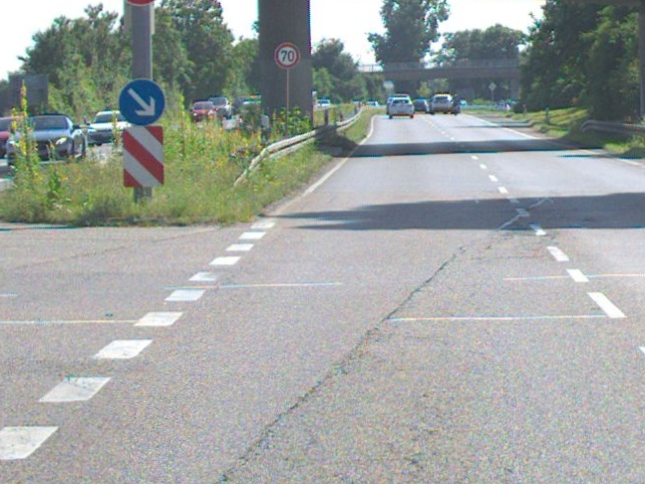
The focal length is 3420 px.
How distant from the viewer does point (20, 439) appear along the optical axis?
15.5m

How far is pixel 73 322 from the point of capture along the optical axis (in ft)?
77.8

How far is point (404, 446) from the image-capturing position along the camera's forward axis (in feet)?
49.5

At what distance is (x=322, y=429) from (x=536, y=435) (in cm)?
105

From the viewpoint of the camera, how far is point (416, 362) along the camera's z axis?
2015 centimetres

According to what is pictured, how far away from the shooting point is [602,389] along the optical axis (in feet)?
59.1

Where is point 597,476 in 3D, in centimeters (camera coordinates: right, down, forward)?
(112, 95, 1394)

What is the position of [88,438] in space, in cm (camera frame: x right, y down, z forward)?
(-106, 88, 1555)

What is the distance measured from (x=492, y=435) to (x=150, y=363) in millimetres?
4821

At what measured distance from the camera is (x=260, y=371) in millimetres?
19390

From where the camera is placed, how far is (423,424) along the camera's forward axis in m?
16.1

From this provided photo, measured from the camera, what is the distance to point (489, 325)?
77.2 feet

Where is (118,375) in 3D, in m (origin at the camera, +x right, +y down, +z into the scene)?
(-1.14, 0.74, 19.25)

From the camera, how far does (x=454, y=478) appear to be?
45.1 ft
